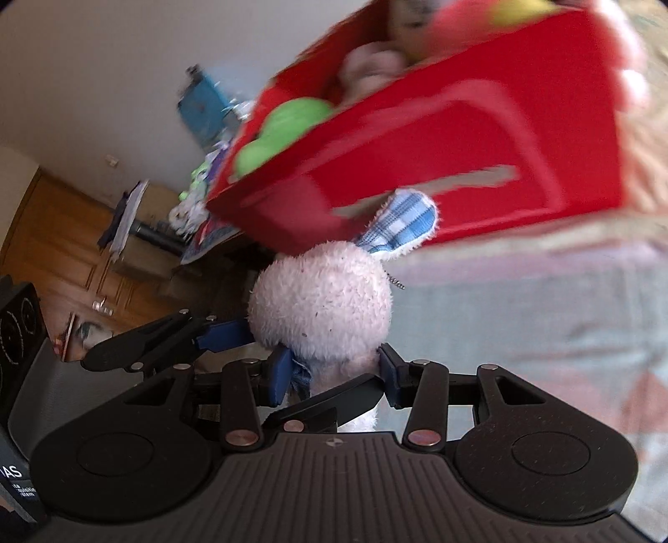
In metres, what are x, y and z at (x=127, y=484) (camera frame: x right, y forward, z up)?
(-0.037, 0.035, -0.038)

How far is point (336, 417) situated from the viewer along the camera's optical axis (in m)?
0.098

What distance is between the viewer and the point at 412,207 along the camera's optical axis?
169mm

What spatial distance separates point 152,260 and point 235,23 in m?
0.874

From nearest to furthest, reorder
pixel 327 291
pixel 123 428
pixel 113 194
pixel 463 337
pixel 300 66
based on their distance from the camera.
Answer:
pixel 123 428 < pixel 327 291 < pixel 463 337 < pixel 300 66 < pixel 113 194

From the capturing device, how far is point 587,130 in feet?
0.287

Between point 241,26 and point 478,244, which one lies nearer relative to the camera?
point 478,244

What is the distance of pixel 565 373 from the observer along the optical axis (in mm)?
125

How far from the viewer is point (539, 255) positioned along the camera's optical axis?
16.1 centimetres

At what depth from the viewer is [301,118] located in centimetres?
24.8

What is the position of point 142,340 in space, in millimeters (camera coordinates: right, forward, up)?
(-134, 179, -47)

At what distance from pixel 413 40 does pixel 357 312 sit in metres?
0.159

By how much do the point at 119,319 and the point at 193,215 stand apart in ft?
6.299

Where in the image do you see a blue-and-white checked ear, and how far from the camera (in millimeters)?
(401, 223), 172 millimeters

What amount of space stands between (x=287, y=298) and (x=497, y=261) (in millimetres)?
135

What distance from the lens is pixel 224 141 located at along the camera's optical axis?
0.816 metres

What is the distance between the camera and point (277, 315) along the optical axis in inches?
5.26

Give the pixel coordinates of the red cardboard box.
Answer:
[459,137]

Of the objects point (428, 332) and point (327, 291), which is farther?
point (428, 332)

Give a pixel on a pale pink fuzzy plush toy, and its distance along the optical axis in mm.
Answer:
[322,309], 127 mm
